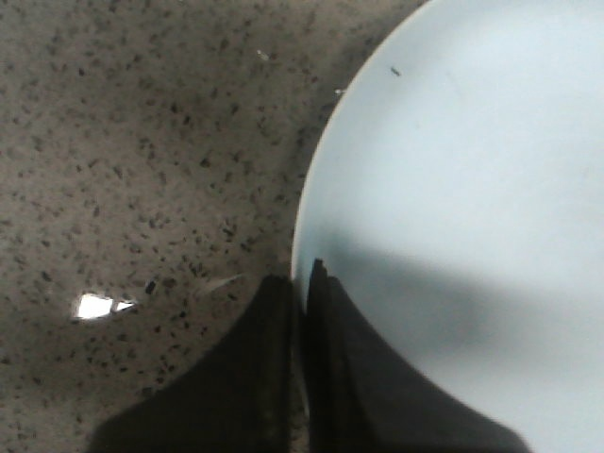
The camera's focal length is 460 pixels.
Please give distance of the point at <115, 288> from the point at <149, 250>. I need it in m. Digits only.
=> 0.014
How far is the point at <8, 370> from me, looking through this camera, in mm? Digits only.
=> 125
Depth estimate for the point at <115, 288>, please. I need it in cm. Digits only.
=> 13.0
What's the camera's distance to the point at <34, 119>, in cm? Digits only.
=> 12.9
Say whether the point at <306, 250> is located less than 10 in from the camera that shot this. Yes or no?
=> yes
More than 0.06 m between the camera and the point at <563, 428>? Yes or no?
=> yes
